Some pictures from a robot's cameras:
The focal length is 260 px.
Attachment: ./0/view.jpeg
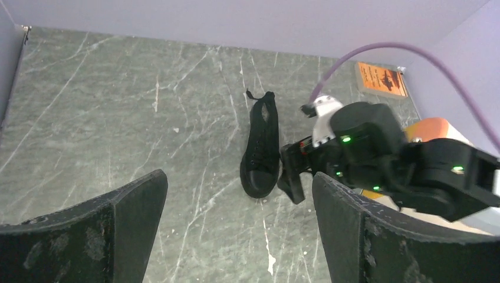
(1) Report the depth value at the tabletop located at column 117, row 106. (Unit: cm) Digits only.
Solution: 57.1
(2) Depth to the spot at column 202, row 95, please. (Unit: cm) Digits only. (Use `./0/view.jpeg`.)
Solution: 64.3
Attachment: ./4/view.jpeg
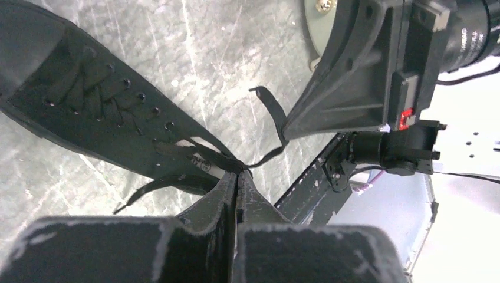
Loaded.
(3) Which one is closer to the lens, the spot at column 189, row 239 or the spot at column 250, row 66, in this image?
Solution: spot at column 189, row 239
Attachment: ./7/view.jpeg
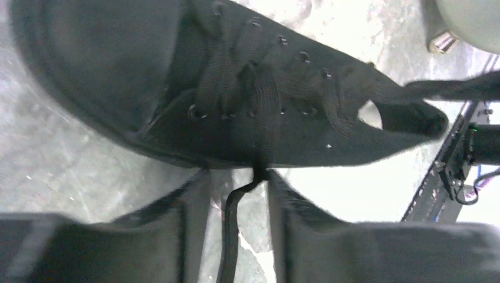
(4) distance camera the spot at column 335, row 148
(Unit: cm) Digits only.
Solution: 16.2
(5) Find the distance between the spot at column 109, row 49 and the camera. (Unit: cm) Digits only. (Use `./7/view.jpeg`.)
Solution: 11.5
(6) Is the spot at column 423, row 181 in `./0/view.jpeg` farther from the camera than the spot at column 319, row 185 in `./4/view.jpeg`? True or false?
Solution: false
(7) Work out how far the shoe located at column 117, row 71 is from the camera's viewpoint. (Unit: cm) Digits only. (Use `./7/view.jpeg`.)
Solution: 11.7
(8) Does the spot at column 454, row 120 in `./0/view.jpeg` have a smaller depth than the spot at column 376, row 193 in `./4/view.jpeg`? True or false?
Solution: false
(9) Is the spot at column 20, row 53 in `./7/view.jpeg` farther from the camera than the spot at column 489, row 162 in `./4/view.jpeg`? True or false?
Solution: false
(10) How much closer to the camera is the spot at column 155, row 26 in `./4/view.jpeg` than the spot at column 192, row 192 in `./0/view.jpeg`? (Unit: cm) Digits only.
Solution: 27.3
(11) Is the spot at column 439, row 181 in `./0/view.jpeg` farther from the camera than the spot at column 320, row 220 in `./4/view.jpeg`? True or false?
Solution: false
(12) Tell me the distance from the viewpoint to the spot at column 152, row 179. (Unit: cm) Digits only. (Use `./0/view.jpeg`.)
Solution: 12.7
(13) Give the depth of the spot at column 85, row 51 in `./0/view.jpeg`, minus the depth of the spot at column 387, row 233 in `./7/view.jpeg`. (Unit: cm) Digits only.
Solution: 57.0
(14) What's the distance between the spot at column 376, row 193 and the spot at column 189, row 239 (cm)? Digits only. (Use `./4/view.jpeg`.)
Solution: 63.4
